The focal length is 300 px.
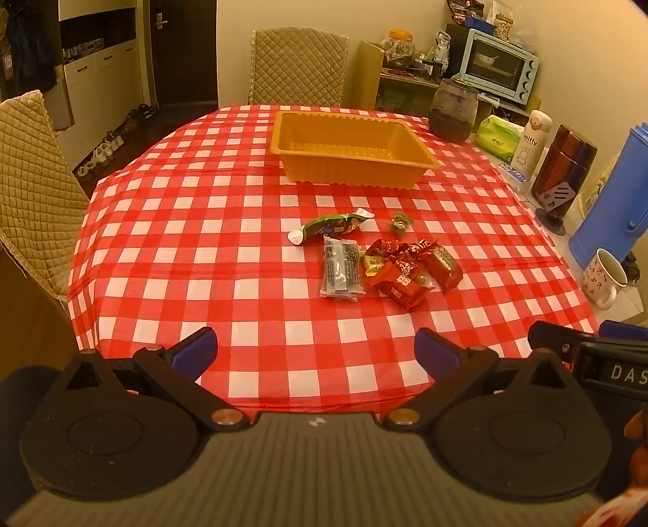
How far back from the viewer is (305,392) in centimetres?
26.3

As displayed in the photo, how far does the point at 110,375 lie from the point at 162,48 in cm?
361.2

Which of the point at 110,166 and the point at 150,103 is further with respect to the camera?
the point at 150,103

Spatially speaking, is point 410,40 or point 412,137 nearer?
point 412,137

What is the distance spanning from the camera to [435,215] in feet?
1.57

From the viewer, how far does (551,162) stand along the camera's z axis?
1.724 ft

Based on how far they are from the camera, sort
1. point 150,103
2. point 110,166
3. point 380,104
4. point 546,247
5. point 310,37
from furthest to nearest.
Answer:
1. point 150,103
2. point 110,166
3. point 380,104
4. point 310,37
5. point 546,247

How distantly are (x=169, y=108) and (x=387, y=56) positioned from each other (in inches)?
104.78

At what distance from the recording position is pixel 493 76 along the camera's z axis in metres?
1.13

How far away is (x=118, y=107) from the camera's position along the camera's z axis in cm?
218.0

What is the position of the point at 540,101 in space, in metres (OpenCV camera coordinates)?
(1.182, -0.815, 1.099)

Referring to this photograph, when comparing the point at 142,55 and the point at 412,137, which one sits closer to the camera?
the point at 412,137

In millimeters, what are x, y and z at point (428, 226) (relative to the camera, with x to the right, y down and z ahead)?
(179, -47, 455)

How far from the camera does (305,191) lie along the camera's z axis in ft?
1.59

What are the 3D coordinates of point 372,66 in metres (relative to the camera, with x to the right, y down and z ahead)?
(0.251, -0.836, 1.126)

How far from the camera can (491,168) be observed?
0.62m

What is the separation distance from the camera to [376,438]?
54 mm

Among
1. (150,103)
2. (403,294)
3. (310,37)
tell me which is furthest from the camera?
(150,103)

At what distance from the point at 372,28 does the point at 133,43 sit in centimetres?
248.9

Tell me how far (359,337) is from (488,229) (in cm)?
33.1

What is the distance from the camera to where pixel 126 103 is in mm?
2299

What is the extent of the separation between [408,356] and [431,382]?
38 millimetres

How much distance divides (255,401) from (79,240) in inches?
16.66
